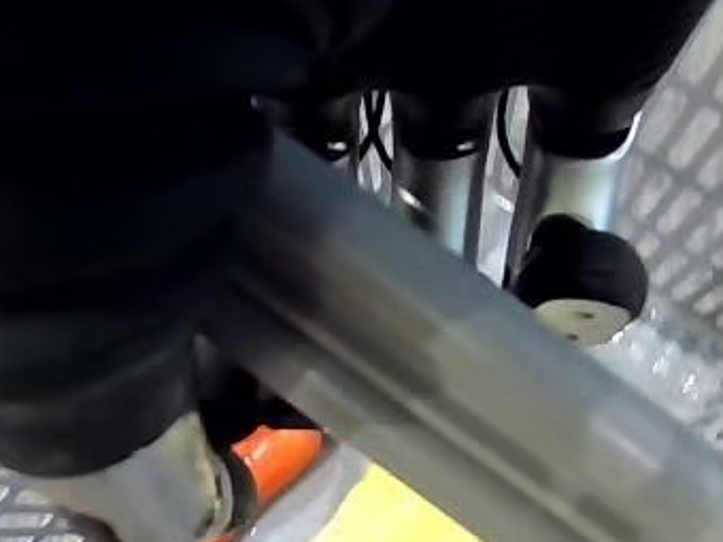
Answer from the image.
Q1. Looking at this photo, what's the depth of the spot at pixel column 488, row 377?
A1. around 0.079 m

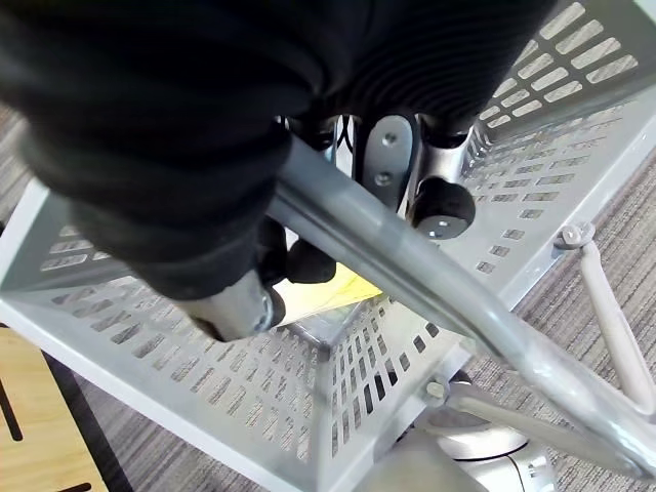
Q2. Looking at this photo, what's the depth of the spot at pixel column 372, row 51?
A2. around 0.061 m

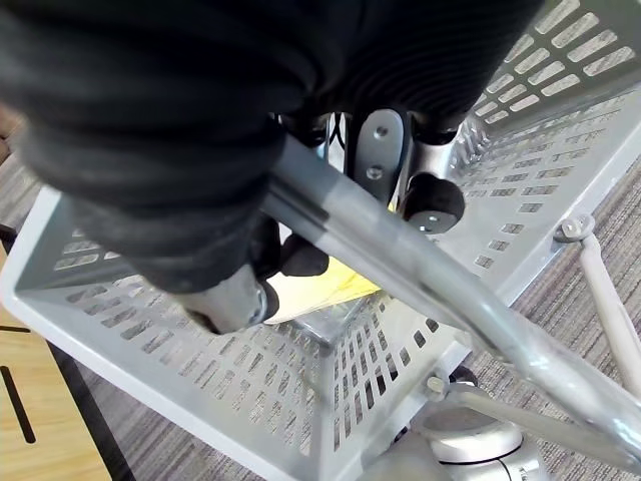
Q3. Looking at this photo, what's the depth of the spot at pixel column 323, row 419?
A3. around 0.263 m

